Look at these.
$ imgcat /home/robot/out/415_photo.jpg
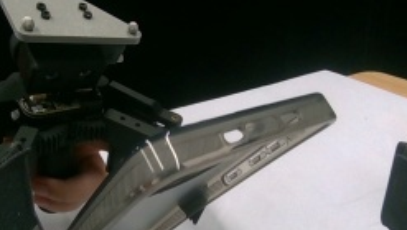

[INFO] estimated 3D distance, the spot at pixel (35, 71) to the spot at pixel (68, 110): 0.03 meters.
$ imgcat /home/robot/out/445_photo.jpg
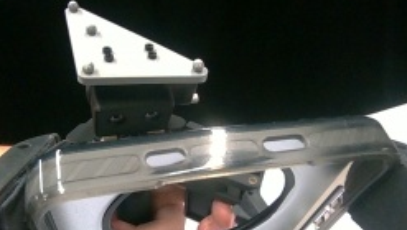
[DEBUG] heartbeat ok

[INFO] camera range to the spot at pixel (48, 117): 0.94 meters.
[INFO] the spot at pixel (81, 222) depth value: 0.08 meters.
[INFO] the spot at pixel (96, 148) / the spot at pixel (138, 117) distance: 0.11 meters.
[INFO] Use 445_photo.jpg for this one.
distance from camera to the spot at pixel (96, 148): 0.07 meters.
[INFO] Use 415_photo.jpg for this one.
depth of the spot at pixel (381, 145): 0.38 meters.
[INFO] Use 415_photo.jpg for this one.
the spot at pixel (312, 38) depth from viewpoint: 1.40 meters.
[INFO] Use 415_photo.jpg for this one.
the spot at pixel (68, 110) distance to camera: 0.20 meters.
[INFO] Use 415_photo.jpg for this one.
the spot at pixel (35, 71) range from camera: 0.17 meters.
